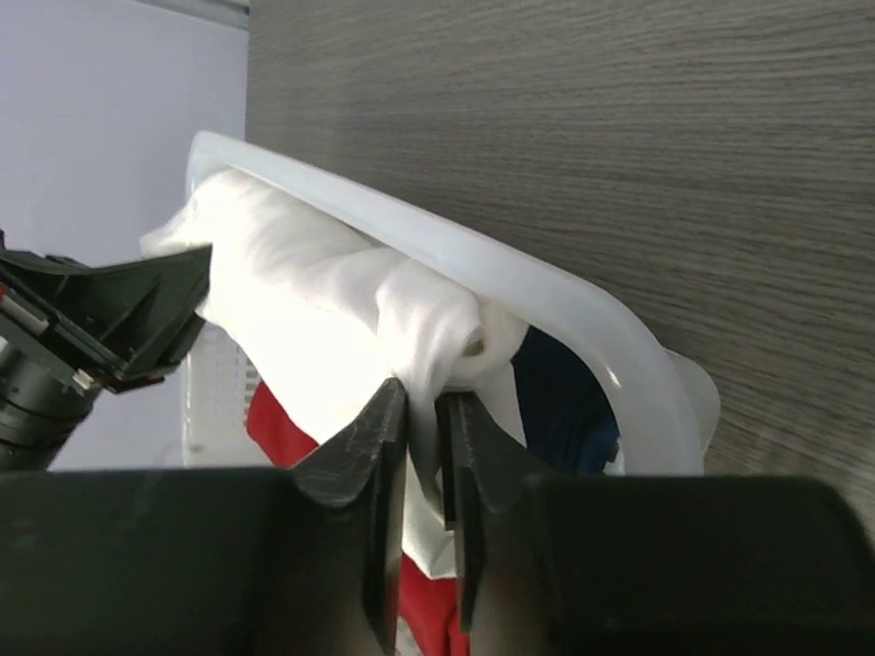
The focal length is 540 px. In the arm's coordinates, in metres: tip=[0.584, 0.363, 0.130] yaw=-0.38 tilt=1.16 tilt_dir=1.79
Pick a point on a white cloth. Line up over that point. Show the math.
White cloth: at (402, 315)
Going straight down, the gripper lands at: (635, 371)
Gap right in the picture ≈ 0.008 m, ignoring height (the point only appears left of the landing spot because of the viewpoint)
Gap up in the picture ≈ 0.021 m
Picture right, in the arm's axes = (cos(yaw), sin(yaw)) = (cos(-0.38), sin(-0.38)) = (0.929, -0.371)
Picture up, in the arm's axes = (-sin(yaw), cos(yaw)) = (0.371, 0.929)
Move = gap right × picture right + gap up × picture up = 0.008 × (0.929, -0.371) + 0.021 × (0.371, 0.929) = (0.015, 0.017) m
Goal = tip + move = (0.584, 0.363) + (0.015, 0.017) = (0.599, 0.380) m
Length of the move = √(0.015² + 0.017²) = 0.023 m
Already lined up (within 0.02 m)? 0.023 ≥ 0.02, so no
